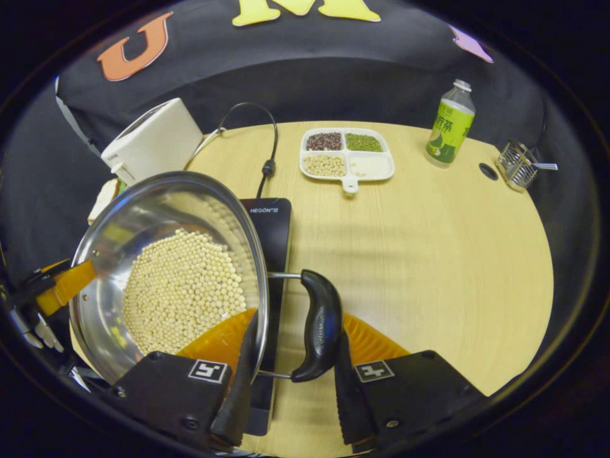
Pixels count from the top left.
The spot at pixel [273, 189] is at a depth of 31.9 cm.
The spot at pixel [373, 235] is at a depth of 25.9 cm.
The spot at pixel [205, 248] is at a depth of 20.7 cm.
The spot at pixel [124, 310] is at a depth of 16.5 cm.
